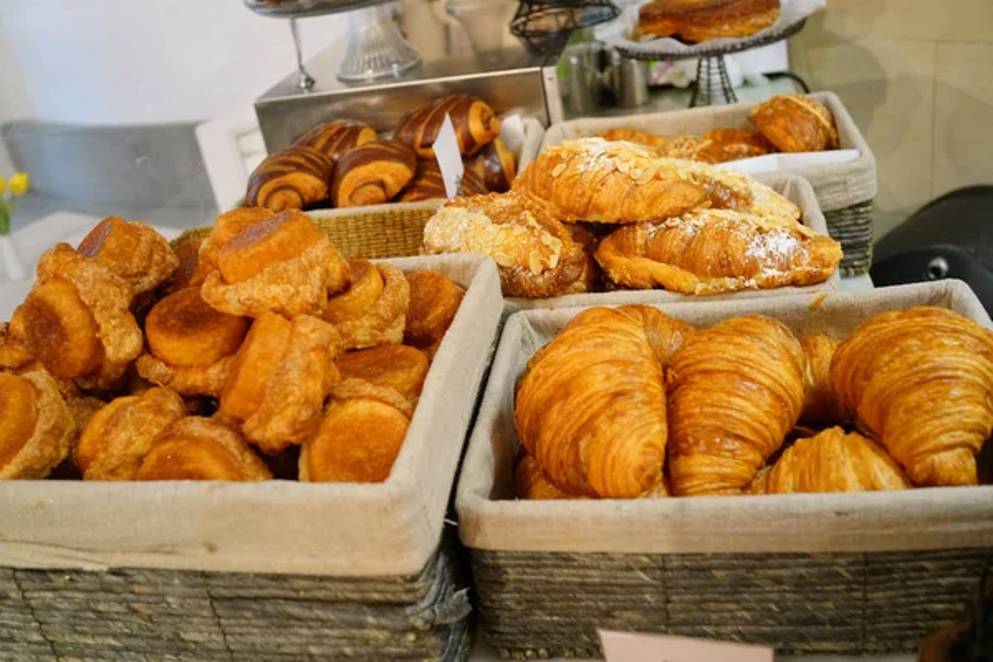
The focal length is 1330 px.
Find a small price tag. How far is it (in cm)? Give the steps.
Position in the image: (449, 158)
Opposite edges: (446, 115), (454, 196)
Apparent size = √((454 − 446)² + (196 − 115)²) = 81 px
Actual size ≈ 6.6 cm
Distance = focal length × actual size ÷ apparent size = 1330 × 6.6 ÷ 81 = 108.4 cm
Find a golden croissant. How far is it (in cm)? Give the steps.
Position in the image: (730, 404)
Opposite edges: (694, 495), (765, 318)
Apparent size = √((765 − 694)² + (495 − 318)²) = 191 px
Actual size ≈ 10.4 cm
Distance = focal length × actual size ÷ apparent size = 1330 × 10.4 ÷ 191 = 72.4 cm
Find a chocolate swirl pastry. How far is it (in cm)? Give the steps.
Position in the image: (462, 118)
Opposite edges: (394, 134), (498, 119)
Apparent size = √((498 − 394)² + (134 − 119)²) = 105 px
Actual size ≈ 9.4 cm
Distance = focal length × actual size ÷ apparent size = 1330 × 9.4 ÷ 105 = 119.1 cm
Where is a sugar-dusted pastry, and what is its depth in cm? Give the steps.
Position in the image: (717, 254)
Opposite edges: (596, 254), (839, 254)
Apparent size = 839 − 596 = 243 px
Actual size ≈ 16.1 cm
Distance = focal length × actual size ÷ apparent size = 1330 × 16.1 ÷ 243 = 88.1 cm
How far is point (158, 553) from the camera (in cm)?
69.0
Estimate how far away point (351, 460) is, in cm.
70.0
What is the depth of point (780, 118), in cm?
109.8
